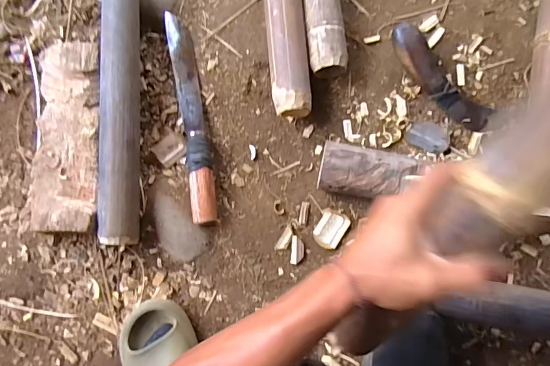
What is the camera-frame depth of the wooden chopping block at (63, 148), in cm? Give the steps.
Edges: (65, 41), (62, 233)
Real size across the line of sight ≈ 29.8 cm
Size in the image = sqrt((65 - 62)^2 + (233 - 41)^2) = 192 px
Focal length ≈ 400 px
Distance from the camera = focal length * real size / size in the image = 400 * 29.8 / 192 = 62.1 cm
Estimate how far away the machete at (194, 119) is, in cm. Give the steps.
Edges: (176, 17), (207, 226)
Real size across the line of sight ≈ 33.6 cm
Size in the image = sqrt((207 - 176)^2 + (226 - 17)^2) = 211 px
Distance from the camera = focal length * real size / size in the image = 400 * 33.6 / 211 = 63.7 cm
